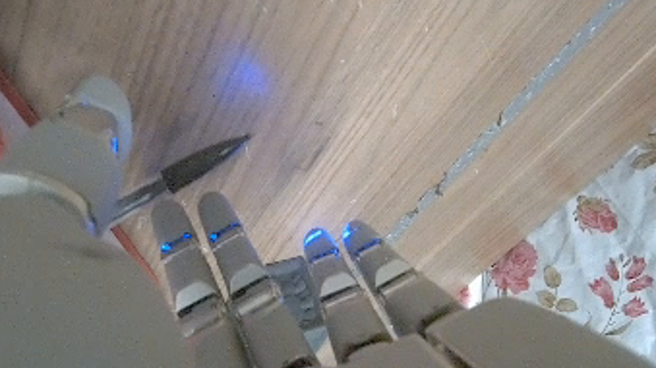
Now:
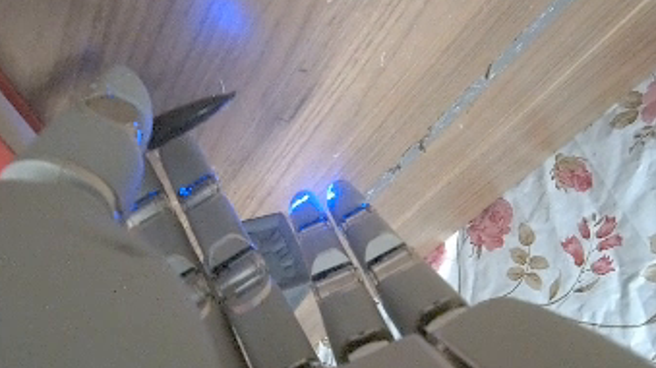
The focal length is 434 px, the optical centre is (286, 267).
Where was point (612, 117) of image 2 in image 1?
[633, 158]
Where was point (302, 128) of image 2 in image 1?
[320, 176]
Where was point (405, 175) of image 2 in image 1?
[423, 218]
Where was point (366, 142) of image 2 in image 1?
[383, 188]
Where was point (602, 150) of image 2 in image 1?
[625, 191]
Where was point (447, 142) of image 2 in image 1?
[464, 186]
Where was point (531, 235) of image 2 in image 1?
[557, 277]
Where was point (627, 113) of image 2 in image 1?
[649, 154]
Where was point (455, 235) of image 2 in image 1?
[479, 278]
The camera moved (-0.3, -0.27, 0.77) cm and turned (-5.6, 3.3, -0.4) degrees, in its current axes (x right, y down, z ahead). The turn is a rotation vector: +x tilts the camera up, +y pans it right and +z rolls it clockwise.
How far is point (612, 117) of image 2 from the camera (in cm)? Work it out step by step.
Same point in image 1: (633, 158)
Lens distortion: small, but non-square pixels can throw off triangulation
Depth ≈ 44.4 cm
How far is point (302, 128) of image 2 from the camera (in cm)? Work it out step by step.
Same point in image 1: (320, 176)
Lens distortion: small, but non-square pixels can throw off triangulation
Depth ≈ 23.9 cm
